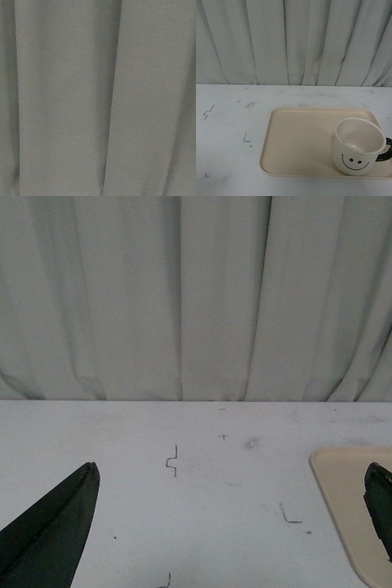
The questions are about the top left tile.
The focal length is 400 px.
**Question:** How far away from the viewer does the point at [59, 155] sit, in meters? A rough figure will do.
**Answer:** 0.42 m

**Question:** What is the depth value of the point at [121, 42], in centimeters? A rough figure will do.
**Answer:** 36 cm

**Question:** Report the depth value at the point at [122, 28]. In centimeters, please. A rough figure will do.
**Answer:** 35 cm

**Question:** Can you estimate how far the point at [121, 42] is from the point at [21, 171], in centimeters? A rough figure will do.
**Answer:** 18 cm

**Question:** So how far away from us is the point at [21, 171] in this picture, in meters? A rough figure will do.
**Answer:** 0.43 m

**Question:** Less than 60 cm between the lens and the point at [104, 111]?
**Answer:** Yes

